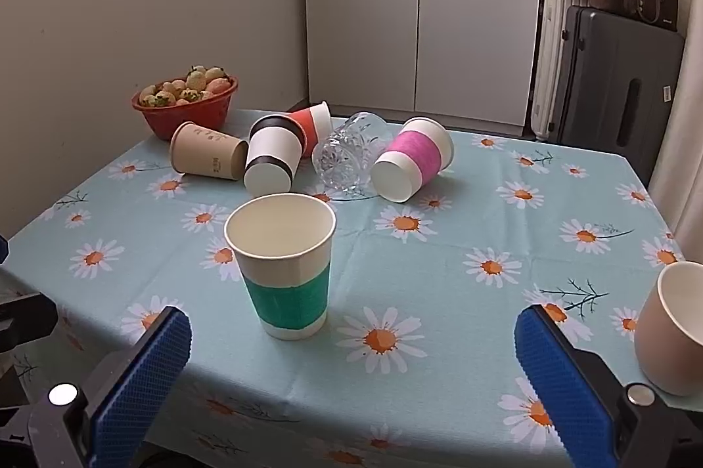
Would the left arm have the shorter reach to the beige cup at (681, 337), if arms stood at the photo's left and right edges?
no

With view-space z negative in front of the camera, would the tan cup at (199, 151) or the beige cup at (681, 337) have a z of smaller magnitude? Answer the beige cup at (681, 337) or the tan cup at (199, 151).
the beige cup

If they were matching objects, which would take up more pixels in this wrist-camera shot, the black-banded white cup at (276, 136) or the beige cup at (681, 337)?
the beige cup

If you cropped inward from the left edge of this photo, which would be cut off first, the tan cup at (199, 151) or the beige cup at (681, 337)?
the tan cup

